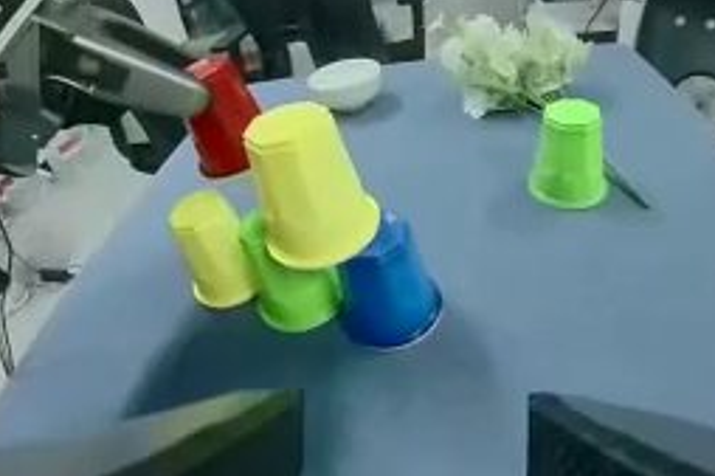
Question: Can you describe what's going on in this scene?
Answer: Several colourful cups sit upside down on a blue-grey table, with some of them grouped into a small stack. A robotic arm or gripper at the upper left is by a red cup, while a bowl and some pale flowers sit toward the back. Dark gripper fingers show at the bottom edge of the view.

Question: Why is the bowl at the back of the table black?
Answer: It's actually white.

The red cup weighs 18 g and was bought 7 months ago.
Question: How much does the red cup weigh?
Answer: The red cup weighs 18 g.

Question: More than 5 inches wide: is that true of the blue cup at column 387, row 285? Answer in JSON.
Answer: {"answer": false}

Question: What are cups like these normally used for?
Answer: Holding drinks.

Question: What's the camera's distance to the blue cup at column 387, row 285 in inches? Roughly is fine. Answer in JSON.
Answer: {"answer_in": 10}

